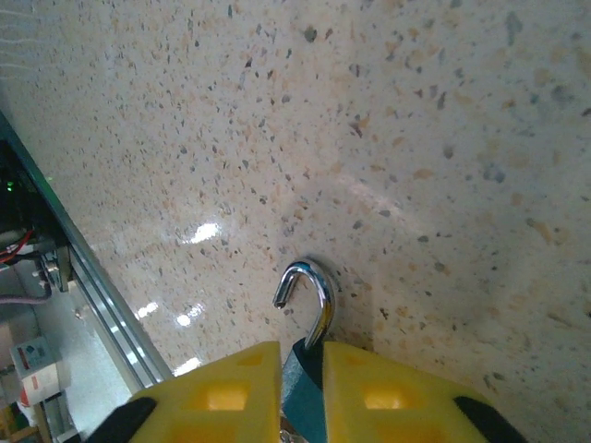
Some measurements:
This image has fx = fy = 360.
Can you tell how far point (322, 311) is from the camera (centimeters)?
9.6 cm
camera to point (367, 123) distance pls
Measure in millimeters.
77 mm
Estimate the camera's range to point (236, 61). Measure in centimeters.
10.1 cm
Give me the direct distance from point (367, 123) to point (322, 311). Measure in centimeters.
5.0 cm
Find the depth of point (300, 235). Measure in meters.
0.101 m
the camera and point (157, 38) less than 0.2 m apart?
yes
